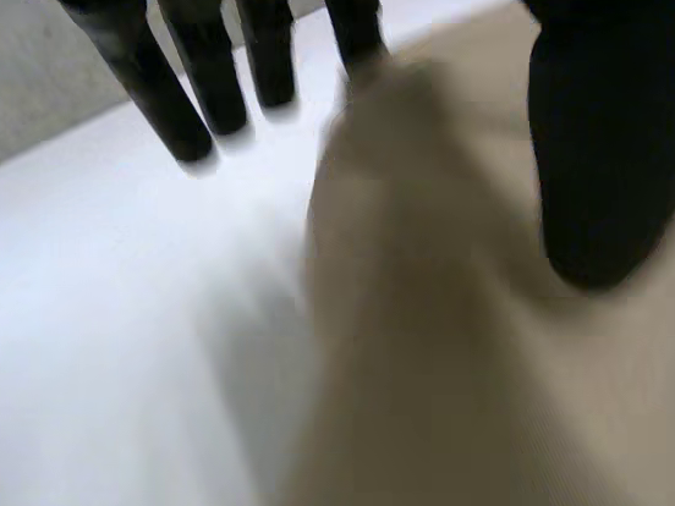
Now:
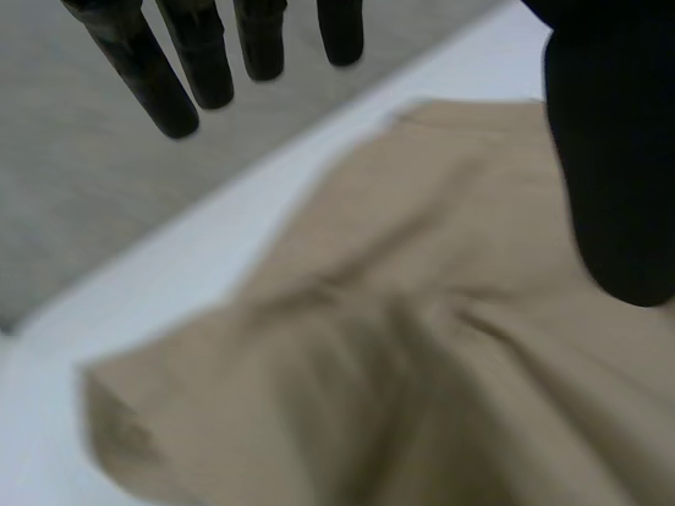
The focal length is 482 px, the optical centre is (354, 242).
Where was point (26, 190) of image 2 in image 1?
out of view
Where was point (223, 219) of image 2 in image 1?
[91, 147]
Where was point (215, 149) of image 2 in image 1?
[90, 61]
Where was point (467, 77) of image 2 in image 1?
[401, 8]
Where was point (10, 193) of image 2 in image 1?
out of view
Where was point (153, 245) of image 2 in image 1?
[1, 172]
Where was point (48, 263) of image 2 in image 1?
out of view
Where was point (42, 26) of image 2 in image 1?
out of view
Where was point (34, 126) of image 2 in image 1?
out of view
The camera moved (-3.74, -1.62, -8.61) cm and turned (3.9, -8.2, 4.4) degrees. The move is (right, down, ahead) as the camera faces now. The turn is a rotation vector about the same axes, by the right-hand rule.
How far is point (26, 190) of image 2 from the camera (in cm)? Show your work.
Match in image 1: out of view, so can't triangulate
Depth by eye: about 61.1 cm
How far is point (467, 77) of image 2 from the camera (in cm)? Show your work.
Match in image 1: (401, 8)
Lens distortion: small
Without the rotation = (401, 8) rotated by (-3.9, 8.2, -4.4) degrees = (453, 37)
Shift in y = 37 - 77 = -40 px
Pixels from centre = 37 - 242 = -205 px
Depth = (focal length * move down - pixels from centre * move ahead) / shift = (482 * (-1.62) - (-205) * (-8.61)) / (-40) = (-780.84 - 1765.05) / (-40) = -2545.89 / (-40) = 63.6 cm
